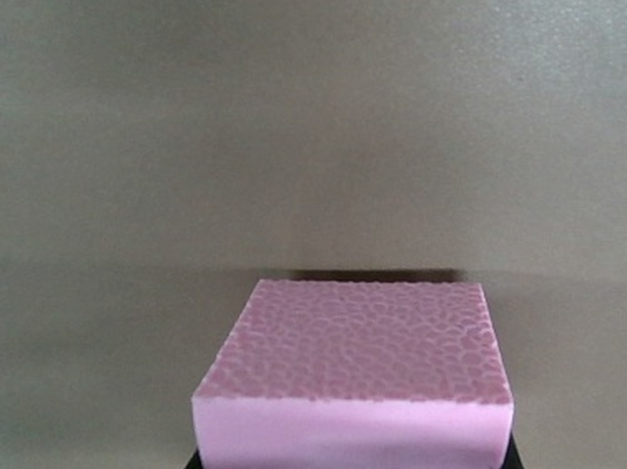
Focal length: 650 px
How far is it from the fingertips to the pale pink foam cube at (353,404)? 5.3 cm
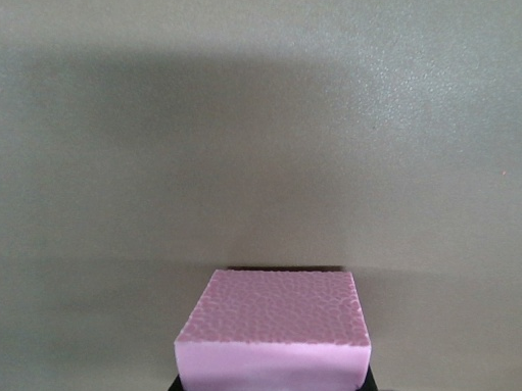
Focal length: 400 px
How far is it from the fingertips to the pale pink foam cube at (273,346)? 5.2 cm
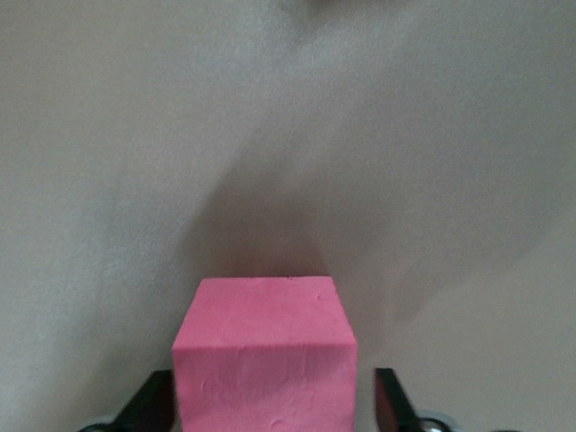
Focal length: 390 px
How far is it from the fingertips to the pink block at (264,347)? 5.6 cm
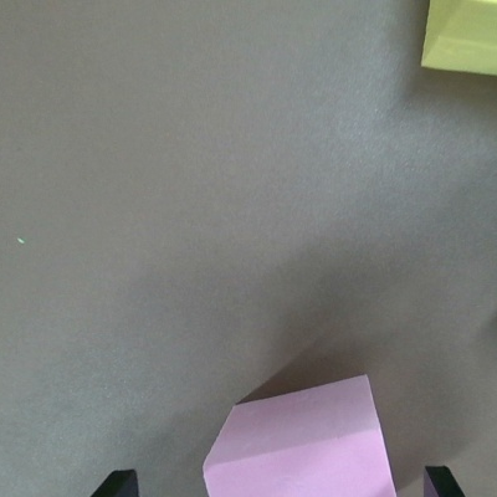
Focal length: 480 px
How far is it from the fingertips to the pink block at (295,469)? 1.0 cm
